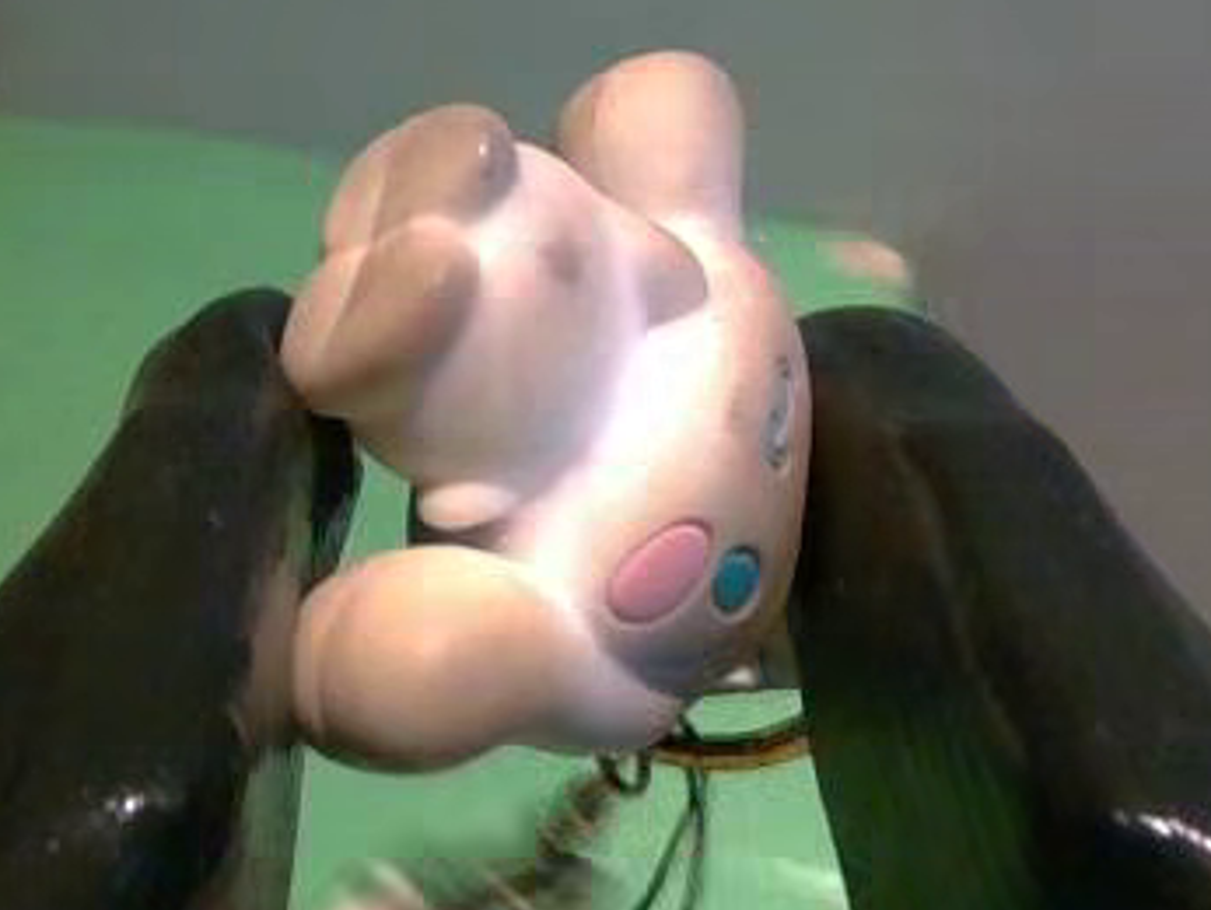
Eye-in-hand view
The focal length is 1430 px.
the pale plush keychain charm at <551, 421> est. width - 27 mm
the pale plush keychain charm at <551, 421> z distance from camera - 76 mm
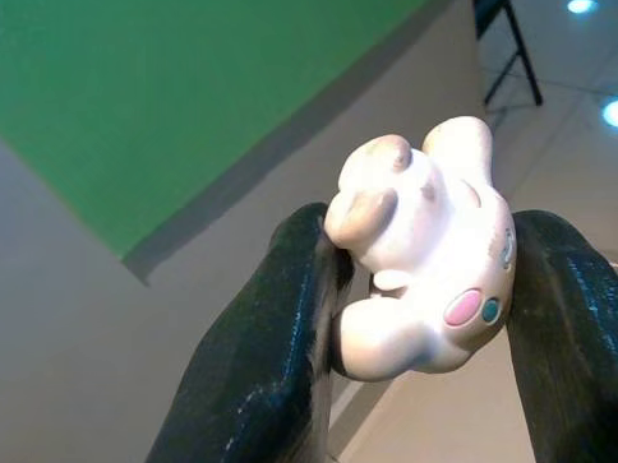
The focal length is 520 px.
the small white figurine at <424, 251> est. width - 27 mm
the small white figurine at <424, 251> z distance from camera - 81 mm
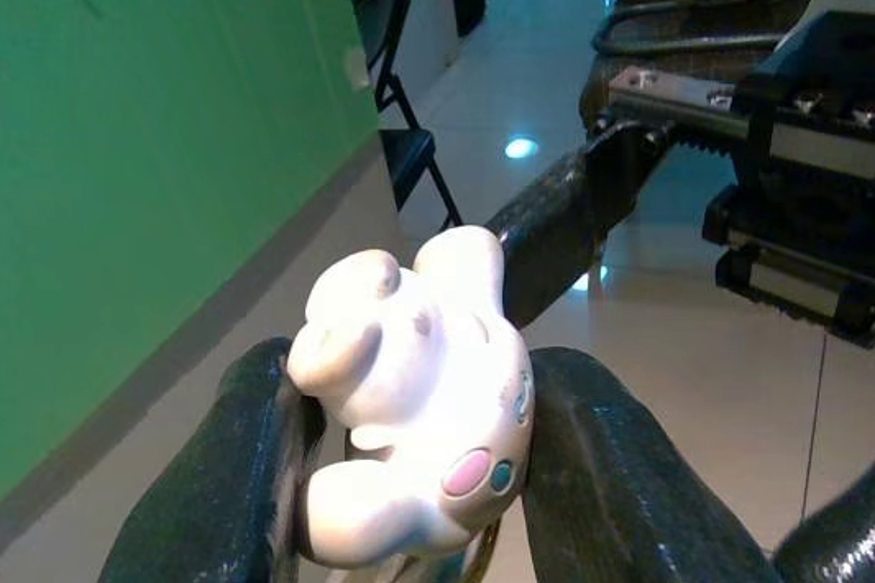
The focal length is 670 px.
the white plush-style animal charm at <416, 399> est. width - 27 mm
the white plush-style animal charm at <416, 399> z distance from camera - 84 mm
